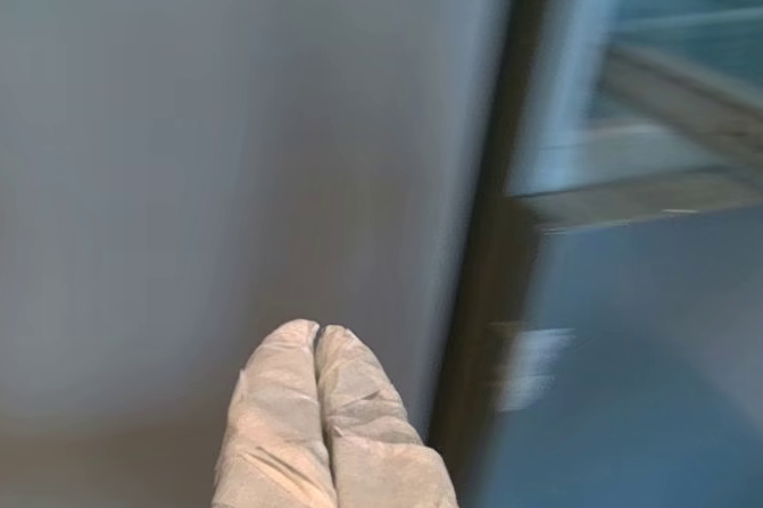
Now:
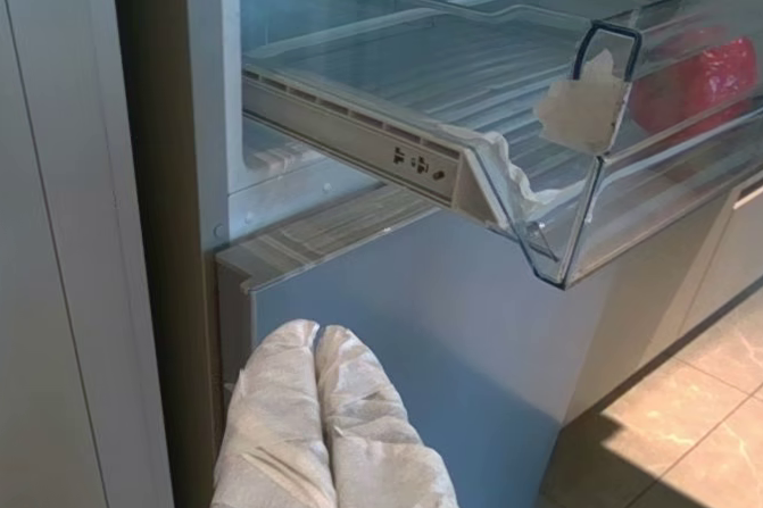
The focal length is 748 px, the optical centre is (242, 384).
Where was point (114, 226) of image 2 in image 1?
[446, 157]
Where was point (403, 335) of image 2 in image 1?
[683, 319]
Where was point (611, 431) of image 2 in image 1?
out of view
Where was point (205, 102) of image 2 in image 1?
[555, 62]
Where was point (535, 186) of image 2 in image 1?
out of view
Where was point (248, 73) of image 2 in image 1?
[598, 45]
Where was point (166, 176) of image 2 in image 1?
[501, 124]
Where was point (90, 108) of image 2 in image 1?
[458, 52]
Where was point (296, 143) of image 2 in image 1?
[626, 115]
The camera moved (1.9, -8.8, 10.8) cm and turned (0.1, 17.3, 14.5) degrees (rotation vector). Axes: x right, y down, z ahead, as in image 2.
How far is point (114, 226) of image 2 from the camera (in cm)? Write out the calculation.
In image 1: (446, 157)
Lens distortion: small
Without the rotation = (446, 157) rotated by (-0.1, -17.3, -14.5) degrees = (157, 149)
Disparity in y = 149 - 226 = -77 px
Pixels from centre = 149 - 384 = -235 px
Depth = (focal length * move down - pixels from centre * move ahead) / disparity = (748 * (-8.8) - (-235) * 10.8) / (-77) = (-6582.4 - (-2538)) / (-77) = -4044.4 / (-77) = 52.5 cm
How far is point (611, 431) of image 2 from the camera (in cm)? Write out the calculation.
In image 1: out of view, so can't triangulate
Depth ~ 150.2 cm
